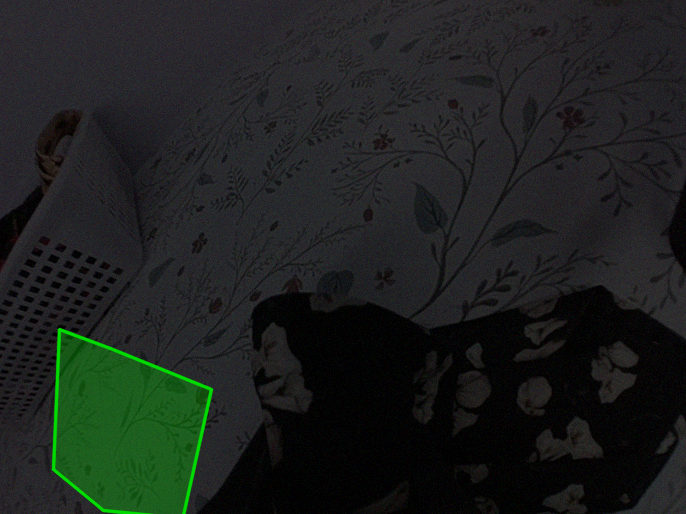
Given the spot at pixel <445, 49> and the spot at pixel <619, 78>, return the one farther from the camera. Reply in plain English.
It's the spot at pixel <445, 49>.
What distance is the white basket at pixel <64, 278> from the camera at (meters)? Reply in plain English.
It's about 0.213 m away.
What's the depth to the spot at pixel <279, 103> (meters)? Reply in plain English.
Roughly 0.291 m.
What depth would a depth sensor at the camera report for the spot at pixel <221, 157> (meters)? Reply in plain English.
Roughly 0.293 m from the viewpoint.
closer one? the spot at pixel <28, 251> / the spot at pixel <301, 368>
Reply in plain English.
Looks like the spot at pixel <301, 368>.
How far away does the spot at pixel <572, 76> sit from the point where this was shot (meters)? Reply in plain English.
0.160 m.
